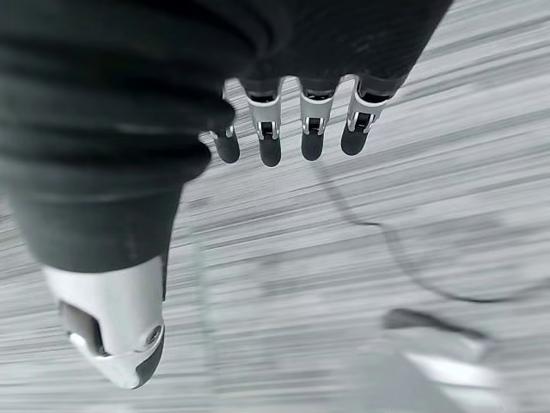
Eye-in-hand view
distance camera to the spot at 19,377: 0.78 m
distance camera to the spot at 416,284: 0.59 m
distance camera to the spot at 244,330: 0.66 m
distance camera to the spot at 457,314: 0.57 m
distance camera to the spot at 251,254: 0.68 m
